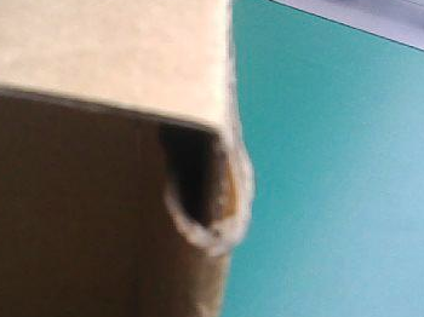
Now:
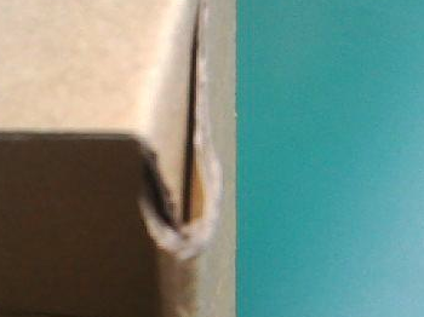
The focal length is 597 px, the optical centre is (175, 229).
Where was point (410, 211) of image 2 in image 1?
[358, 259]
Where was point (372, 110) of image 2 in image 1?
[320, 158]
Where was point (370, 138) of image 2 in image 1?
[318, 185]
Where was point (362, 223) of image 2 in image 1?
[314, 268]
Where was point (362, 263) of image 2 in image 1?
[315, 309]
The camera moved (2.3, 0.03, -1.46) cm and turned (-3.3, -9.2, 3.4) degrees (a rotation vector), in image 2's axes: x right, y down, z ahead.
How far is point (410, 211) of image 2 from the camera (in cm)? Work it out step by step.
Match in image 1: (358, 259)
Lens distortion: small
Corrected for the turn = (358, 259) rotated by (3.3, 9.2, -3.4) degrees = (470, 211)
Shift in x = 470 − 410 = 60 px
Pixels from centre = 470 − 175 = 295 px
Depth = (focal length × move right − pixels from centre × move ahead) / shift = (597 × 2.3 − 295 × (-1.46)) / 60 = (1373.1 − (-430.7)) / 60 = 1803.8 / 60 = 30.1 cm
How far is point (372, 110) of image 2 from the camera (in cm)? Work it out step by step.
Match in image 1: (320, 158)
Lens distortion: small
Corrected for the turn = (320, 158) rotated by (3.3, 9.2, -3.4) degrees = (423, 106)
Shift in x = 423 − 372 = 51 px
Pixels from centre = 423 − 175 = 248 px
Depth = (focal length × move right − pixels from centre × move ahead) / shift = (597 × 2.3 − 248 × (-1.46)) / 51 = (1373.1 − (-362.08)) / 51 = 1735.18 / 51 = 34.0 cm
